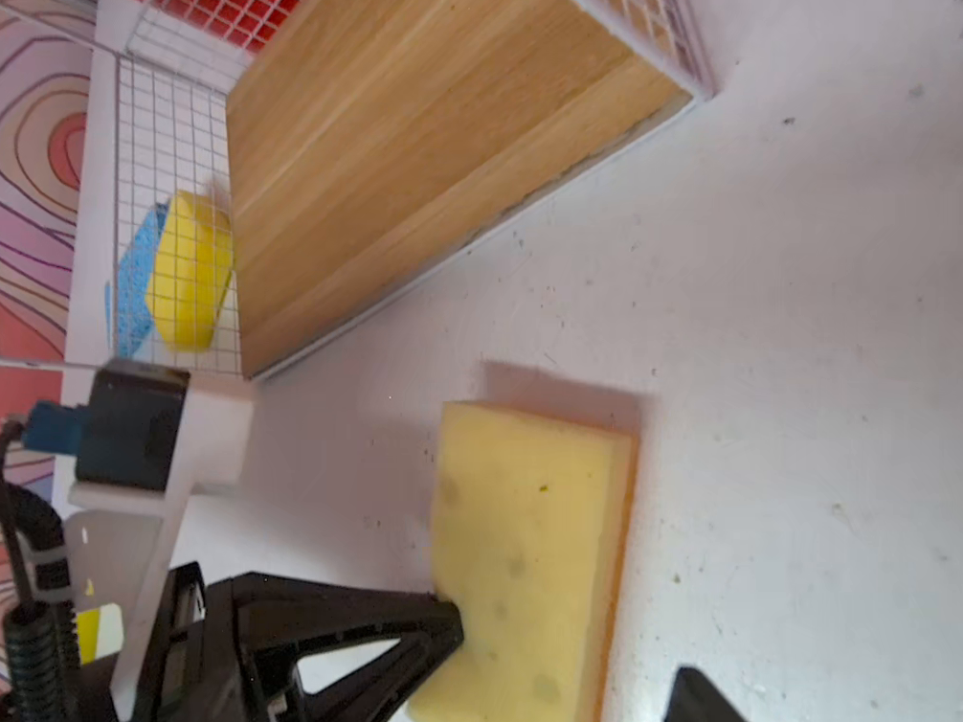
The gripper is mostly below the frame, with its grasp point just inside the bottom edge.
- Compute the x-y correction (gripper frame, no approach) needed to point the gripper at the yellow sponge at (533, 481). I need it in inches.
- It's 1.3 in to the right and 1.9 in down in the gripper's frame.
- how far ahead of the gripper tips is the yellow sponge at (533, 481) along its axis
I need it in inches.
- About 4.3 in along the axis.
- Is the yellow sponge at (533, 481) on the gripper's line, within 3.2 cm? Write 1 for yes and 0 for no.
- 0
